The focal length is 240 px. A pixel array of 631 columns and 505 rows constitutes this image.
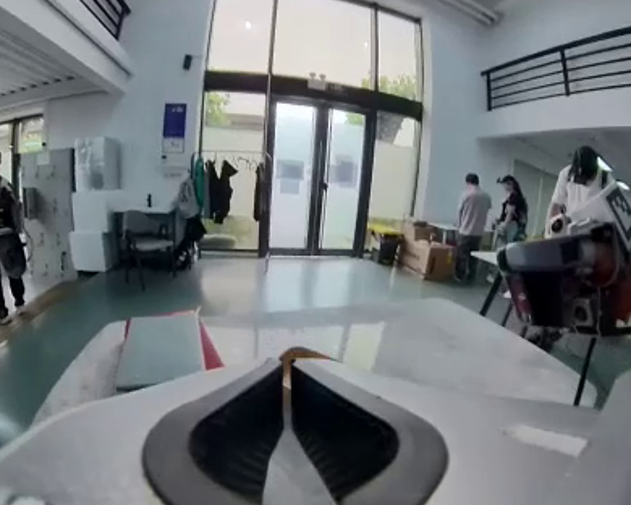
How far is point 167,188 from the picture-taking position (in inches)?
105.63

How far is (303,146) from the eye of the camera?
10.975ft

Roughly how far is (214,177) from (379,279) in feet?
8.12

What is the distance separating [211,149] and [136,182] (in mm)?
1091

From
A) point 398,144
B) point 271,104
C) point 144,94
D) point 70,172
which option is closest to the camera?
point 70,172

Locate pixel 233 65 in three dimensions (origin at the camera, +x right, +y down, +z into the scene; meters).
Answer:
(-1.066, -2.607, 2.725)

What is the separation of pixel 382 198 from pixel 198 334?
3.89 metres

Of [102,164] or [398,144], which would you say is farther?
[398,144]

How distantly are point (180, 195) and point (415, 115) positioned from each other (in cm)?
381.9

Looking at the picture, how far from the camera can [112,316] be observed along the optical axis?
159.7 centimetres

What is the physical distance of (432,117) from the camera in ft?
11.46

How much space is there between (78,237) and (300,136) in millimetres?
3208

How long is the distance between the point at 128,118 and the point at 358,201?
11.467ft

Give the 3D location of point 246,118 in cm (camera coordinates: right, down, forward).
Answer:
(-91.4, -185.2, 299.5)

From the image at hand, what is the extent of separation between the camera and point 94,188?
6.913ft

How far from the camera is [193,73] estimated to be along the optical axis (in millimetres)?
2389

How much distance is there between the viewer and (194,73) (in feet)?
7.86

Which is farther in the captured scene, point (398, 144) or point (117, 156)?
point (398, 144)

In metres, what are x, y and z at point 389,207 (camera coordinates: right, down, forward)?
(1.241, -0.736, 4.022)

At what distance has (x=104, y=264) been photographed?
224.6 cm

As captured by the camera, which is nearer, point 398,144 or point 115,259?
point 115,259

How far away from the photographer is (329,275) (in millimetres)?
3142

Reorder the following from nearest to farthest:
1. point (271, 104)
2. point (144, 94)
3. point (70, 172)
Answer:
point (70, 172) < point (144, 94) < point (271, 104)
